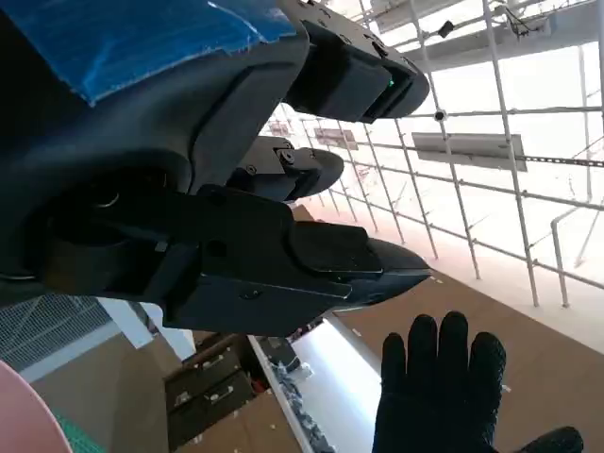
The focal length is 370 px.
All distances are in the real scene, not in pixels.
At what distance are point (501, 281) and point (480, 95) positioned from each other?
1.423 metres

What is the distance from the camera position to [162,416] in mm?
2541

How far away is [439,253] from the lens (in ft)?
11.670

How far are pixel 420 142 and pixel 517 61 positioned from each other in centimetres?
97.8

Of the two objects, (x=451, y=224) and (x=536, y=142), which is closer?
(x=536, y=142)

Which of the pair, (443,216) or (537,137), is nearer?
(537,137)

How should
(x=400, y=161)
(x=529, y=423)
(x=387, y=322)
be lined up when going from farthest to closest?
(x=400, y=161), (x=387, y=322), (x=529, y=423)

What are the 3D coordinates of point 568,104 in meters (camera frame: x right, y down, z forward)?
(1.534, -0.714, 2.098)

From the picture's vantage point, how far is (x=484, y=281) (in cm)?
295.7

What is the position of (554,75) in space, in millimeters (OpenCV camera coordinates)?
(1449, -879, 2093)

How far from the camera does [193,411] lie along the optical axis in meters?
2.505

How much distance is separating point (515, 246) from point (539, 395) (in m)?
1.257

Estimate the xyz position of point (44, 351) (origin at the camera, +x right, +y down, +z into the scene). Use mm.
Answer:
(-872, 418, 1247)

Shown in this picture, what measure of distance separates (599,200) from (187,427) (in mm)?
2932

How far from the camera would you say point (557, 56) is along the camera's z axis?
2.042m

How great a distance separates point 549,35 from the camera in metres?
1.977

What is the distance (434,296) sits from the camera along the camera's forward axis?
2596 millimetres

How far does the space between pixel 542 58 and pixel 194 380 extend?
10.218 ft

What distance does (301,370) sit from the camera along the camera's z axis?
2.893m

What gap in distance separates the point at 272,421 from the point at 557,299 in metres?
2.099

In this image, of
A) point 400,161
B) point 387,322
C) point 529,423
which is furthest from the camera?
point 400,161

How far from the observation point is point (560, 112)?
2.149 metres
